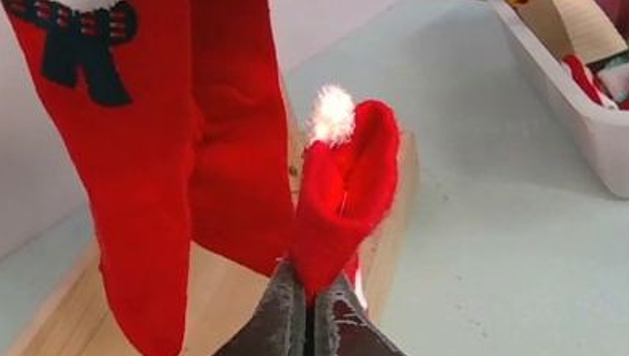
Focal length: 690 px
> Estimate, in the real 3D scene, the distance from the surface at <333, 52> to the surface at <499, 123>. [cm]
27.4 centimeters
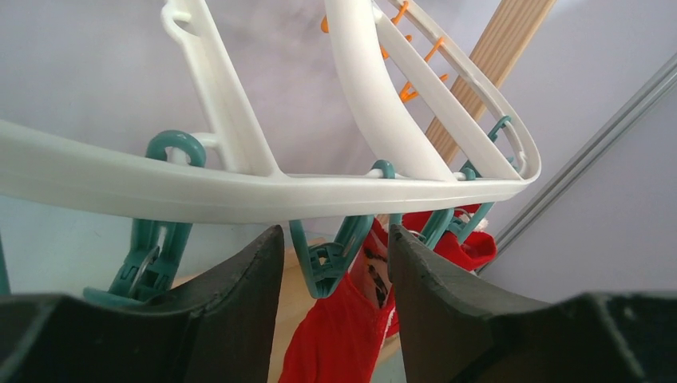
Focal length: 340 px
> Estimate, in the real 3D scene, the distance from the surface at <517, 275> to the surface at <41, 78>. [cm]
98.5 centimeters
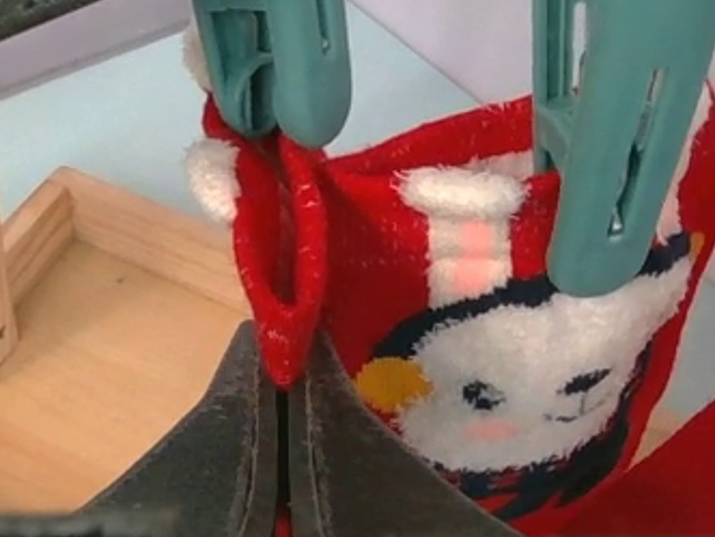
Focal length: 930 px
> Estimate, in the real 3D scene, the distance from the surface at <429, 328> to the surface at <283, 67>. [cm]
4.4 centimeters
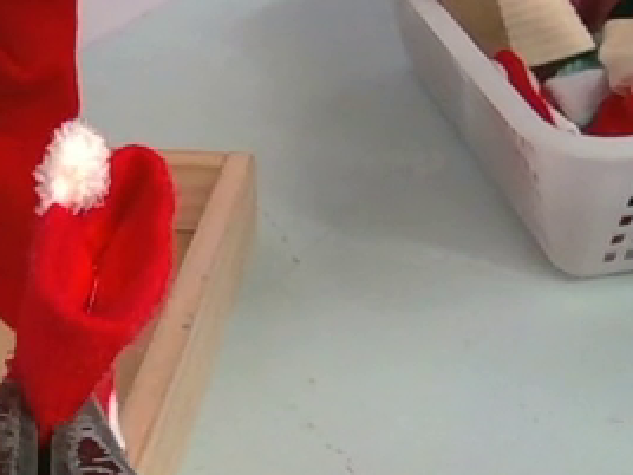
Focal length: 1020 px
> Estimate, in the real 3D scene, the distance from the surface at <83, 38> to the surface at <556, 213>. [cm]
44.1 centimeters
